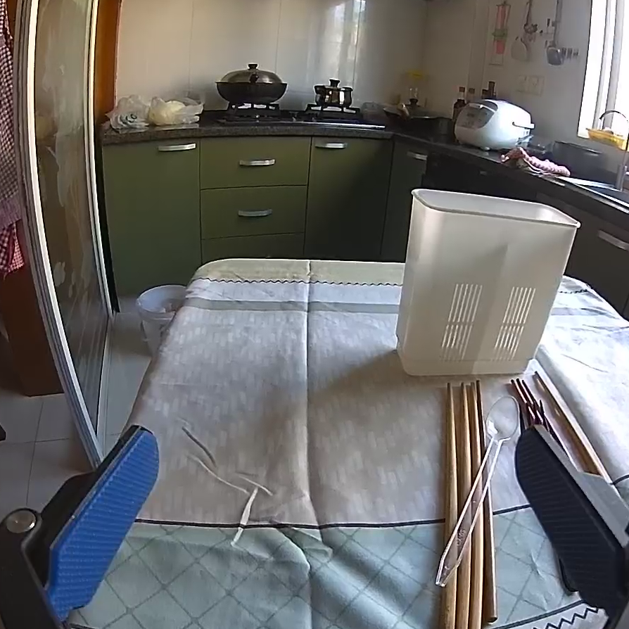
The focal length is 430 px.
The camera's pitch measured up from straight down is 61 deg.
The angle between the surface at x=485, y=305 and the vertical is 2 deg.
